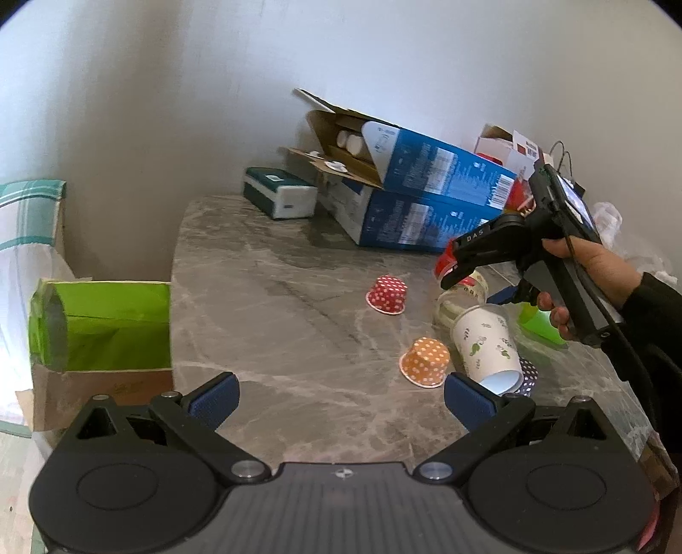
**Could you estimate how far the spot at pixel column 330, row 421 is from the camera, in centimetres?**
~23.3 centimetres

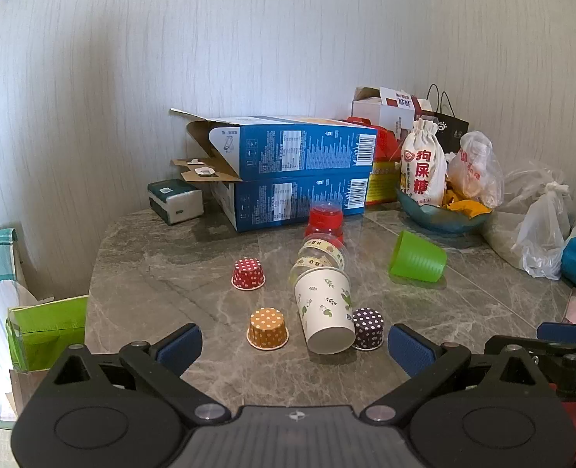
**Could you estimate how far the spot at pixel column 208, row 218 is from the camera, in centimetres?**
~61.6 centimetres

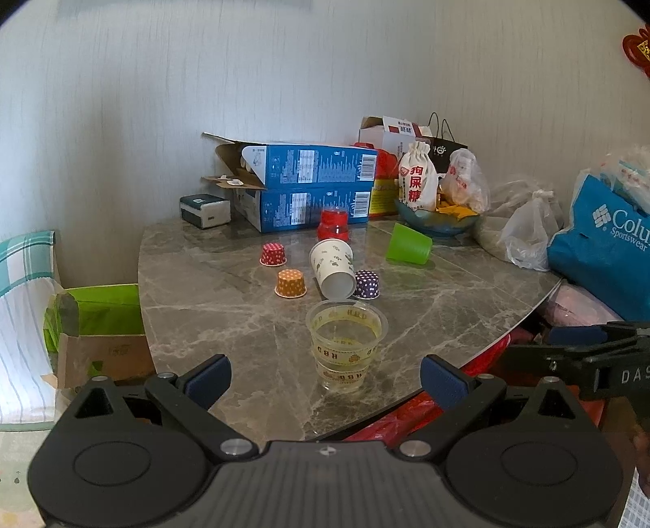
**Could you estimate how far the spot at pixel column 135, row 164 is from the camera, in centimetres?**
~64.3 centimetres

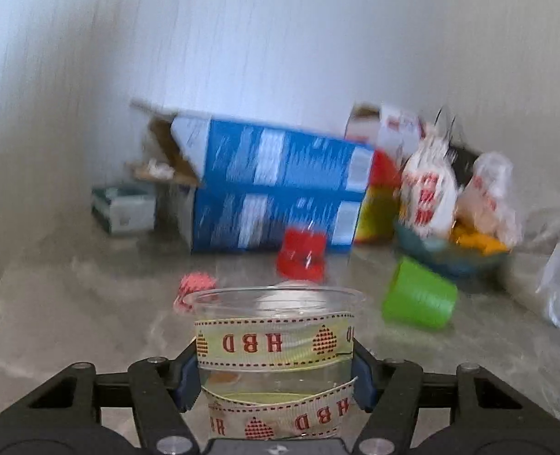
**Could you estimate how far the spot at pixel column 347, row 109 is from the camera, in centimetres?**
~87.5 centimetres

